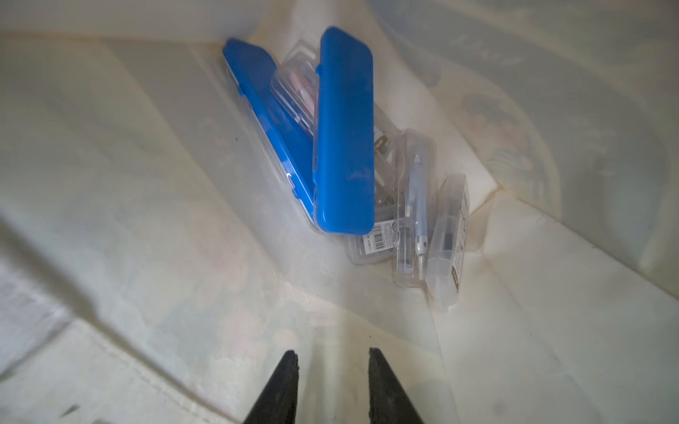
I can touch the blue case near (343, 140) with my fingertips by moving 9 millimetres right, 58 millimetres up and 136 millimetres forward.
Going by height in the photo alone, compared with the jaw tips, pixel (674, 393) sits lower.
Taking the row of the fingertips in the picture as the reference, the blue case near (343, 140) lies above it.
